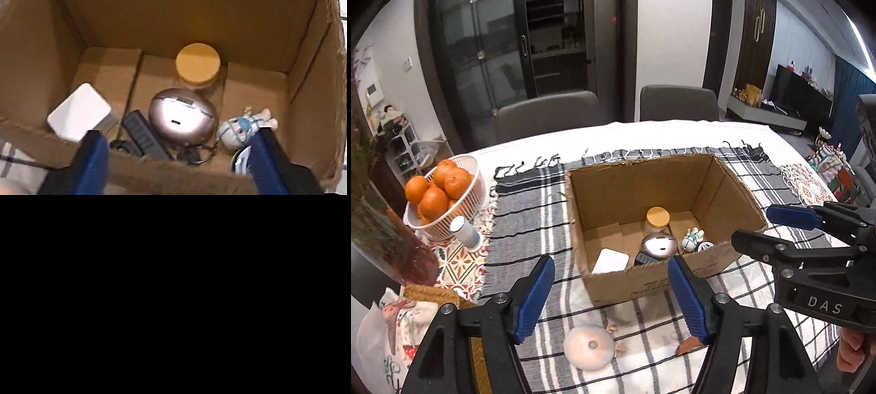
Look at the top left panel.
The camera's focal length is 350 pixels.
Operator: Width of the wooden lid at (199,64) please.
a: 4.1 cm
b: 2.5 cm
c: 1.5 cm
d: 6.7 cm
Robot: a
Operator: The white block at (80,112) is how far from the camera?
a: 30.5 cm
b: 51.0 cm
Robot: a
